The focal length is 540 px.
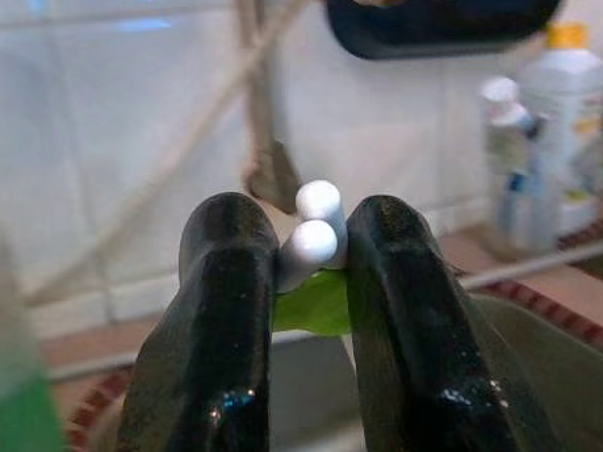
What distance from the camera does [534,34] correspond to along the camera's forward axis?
0.561 meters

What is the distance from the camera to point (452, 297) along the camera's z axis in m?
0.072

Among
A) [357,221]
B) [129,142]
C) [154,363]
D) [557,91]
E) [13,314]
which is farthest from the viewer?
[557,91]

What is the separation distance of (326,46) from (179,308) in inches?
18.48

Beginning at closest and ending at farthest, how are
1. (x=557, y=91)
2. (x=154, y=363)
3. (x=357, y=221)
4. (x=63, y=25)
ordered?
(x=154, y=363)
(x=357, y=221)
(x=63, y=25)
(x=557, y=91)

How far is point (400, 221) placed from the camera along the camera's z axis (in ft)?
0.301

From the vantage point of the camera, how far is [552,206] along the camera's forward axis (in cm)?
54.9

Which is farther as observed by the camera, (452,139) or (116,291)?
(452,139)

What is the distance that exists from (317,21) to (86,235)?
0.952 ft

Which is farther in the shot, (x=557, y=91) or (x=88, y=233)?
(x=557, y=91)

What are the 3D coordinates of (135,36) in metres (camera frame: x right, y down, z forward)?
(-0.140, -0.160, 0.425)

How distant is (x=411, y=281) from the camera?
0.074 meters

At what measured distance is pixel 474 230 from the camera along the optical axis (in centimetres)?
63.5

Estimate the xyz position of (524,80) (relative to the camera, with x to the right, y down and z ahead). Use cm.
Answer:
(24.4, -16.0, 58.3)

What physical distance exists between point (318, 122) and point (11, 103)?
0.909ft

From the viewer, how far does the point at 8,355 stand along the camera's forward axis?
0.283m

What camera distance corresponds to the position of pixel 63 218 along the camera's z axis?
1.455 ft

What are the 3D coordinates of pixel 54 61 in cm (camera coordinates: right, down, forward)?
(-20.0, -13.4, 40.5)

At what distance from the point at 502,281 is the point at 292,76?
289mm

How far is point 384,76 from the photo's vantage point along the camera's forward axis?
540 millimetres

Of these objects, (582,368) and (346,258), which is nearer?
(346,258)

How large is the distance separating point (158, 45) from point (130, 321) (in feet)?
0.840

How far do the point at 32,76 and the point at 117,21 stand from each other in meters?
0.082
